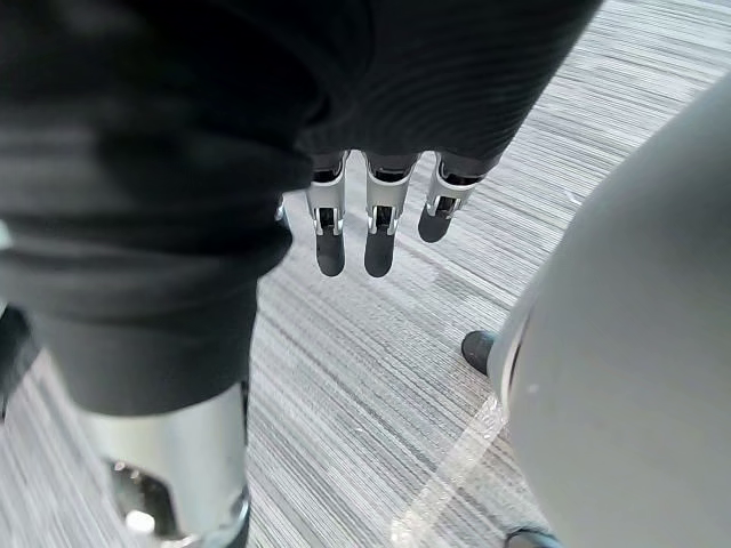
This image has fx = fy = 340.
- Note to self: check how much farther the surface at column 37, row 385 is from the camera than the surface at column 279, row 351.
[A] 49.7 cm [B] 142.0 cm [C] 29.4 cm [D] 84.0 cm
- C
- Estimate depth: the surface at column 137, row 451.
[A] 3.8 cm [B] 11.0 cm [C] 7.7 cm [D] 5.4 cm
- D
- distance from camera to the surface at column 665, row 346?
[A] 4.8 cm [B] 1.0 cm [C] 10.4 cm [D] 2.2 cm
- C
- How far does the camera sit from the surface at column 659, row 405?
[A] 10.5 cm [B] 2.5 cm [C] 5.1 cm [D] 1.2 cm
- A
